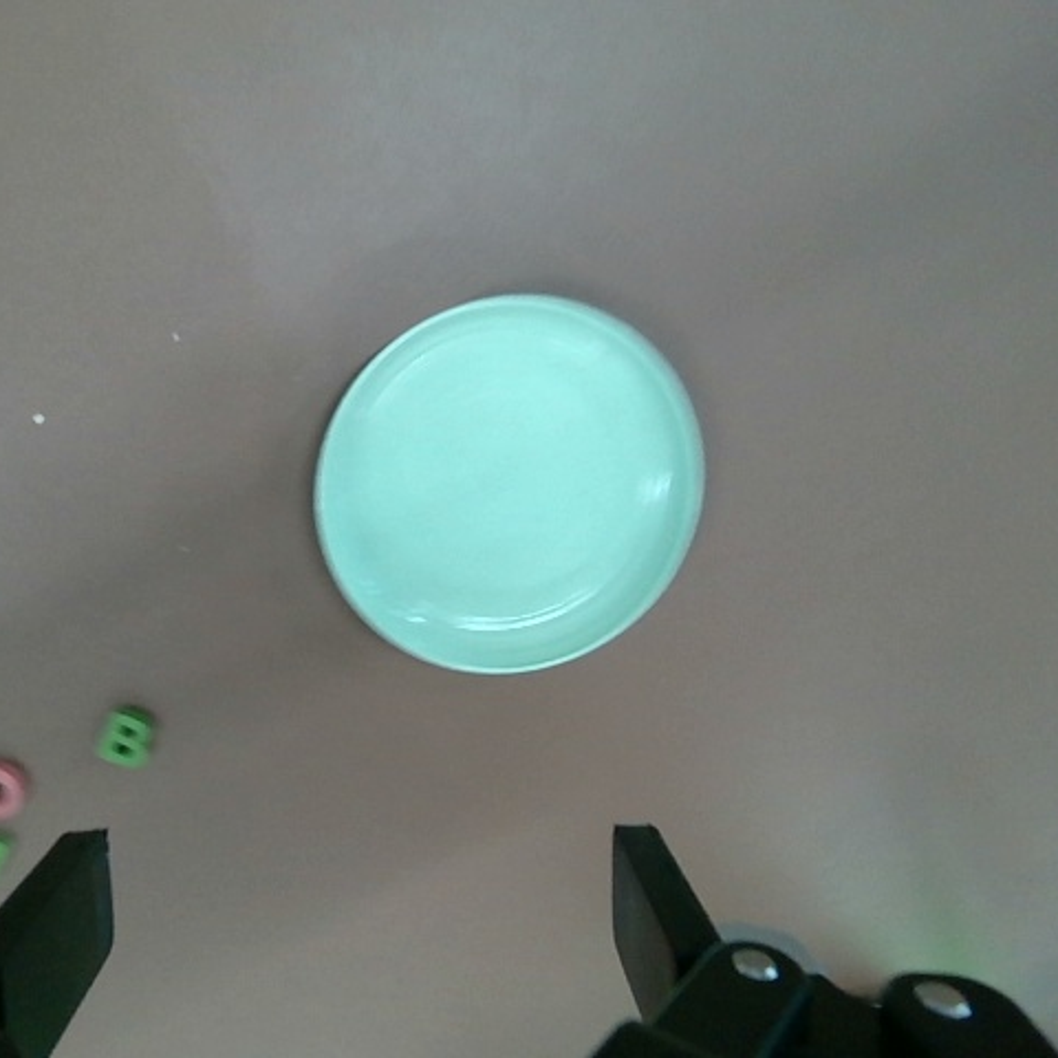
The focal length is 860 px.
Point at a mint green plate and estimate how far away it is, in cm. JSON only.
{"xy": [508, 483], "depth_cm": 45.6}
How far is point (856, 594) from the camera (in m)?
0.497
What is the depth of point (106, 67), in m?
0.387
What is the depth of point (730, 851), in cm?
54.3
